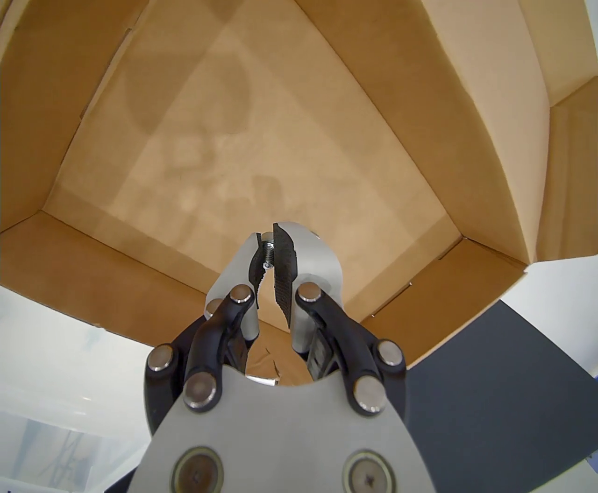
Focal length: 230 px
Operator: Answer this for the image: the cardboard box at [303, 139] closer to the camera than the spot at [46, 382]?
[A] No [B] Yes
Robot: B
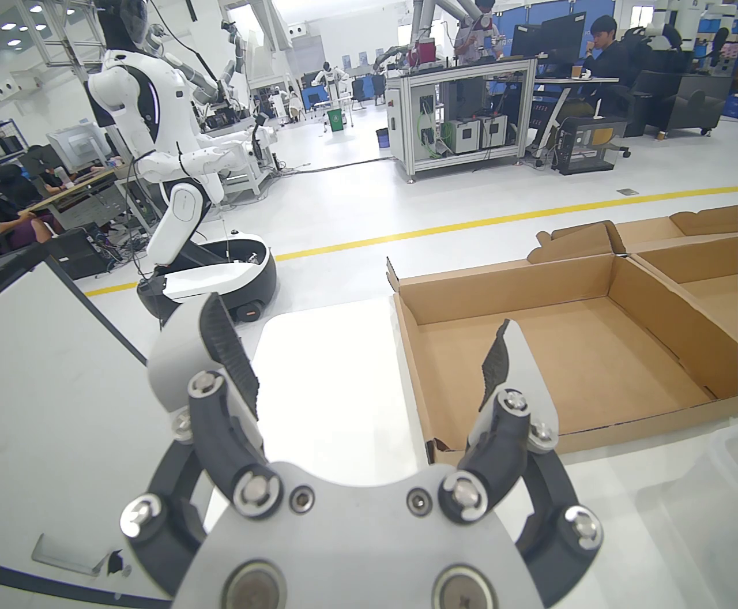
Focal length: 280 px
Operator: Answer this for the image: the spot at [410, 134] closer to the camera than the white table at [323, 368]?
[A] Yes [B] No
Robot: B
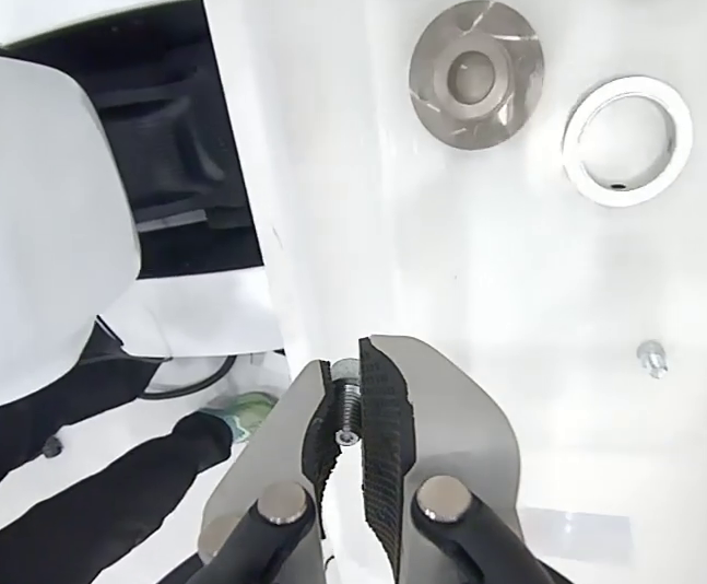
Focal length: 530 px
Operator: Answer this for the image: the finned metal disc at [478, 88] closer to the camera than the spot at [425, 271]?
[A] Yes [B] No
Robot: A
